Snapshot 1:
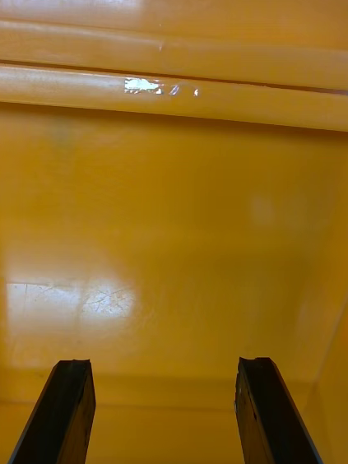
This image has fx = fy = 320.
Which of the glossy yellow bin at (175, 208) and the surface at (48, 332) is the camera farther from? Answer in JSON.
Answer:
{"estimate": "surface at (48, 332)"}
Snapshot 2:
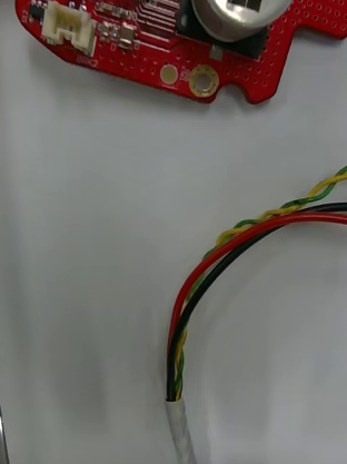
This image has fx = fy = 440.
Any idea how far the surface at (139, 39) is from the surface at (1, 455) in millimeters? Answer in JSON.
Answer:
{"estimate_mm": 110}
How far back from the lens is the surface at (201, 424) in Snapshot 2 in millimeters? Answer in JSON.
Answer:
{"estimate_mm": 112}
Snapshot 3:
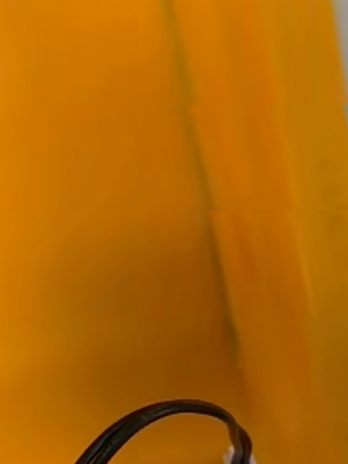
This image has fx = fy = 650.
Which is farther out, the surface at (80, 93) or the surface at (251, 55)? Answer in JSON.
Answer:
{"estimate": "surface at (80, 93)"}
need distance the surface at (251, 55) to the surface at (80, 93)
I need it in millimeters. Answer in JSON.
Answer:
{"estimate_mm": 67}
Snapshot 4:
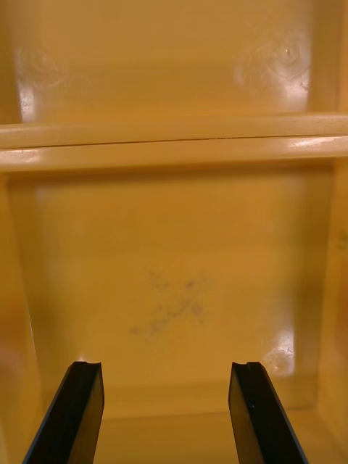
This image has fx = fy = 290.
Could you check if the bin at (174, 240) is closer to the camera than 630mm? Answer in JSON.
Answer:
{"estimate": true}
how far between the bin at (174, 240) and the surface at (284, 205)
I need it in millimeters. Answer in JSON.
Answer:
{"estimate_mm": 110}
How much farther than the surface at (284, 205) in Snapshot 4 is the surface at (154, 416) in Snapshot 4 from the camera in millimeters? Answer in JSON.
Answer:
{"estimate_mm": 43}
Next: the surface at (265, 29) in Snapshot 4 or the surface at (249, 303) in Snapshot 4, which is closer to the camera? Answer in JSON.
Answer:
{"estimate": "surface at (265, 29) in Snapshot 4"}
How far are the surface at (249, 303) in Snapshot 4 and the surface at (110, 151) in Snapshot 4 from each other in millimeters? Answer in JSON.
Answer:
{"estimate_mm": 202}
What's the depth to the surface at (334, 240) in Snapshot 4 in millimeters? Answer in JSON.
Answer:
{"estimate_mm": 275}
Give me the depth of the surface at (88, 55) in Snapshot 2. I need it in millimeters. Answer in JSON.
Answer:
{"estimate_mm": 85}
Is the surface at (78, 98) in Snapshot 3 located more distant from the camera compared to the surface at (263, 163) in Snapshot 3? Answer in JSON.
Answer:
{"estimate": true}
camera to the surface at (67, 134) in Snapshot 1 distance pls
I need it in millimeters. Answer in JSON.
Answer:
{"estimate_mm": 199}
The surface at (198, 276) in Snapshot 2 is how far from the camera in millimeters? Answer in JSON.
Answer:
{"estimate_mm": 98}
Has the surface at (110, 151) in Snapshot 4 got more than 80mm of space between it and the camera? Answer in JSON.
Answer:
{"estimate": true}
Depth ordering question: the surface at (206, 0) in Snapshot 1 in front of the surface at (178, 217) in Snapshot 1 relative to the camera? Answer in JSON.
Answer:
{"estimate": true}
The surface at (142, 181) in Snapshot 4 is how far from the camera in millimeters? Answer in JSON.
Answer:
{"estimate_mm": 262}
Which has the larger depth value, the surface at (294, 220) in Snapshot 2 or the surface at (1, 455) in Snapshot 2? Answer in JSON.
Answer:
{"estimate": "surface at (1, 455) in Snapshot 2"}
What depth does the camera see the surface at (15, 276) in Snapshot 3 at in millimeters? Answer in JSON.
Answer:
{"estimate_mm": 207}
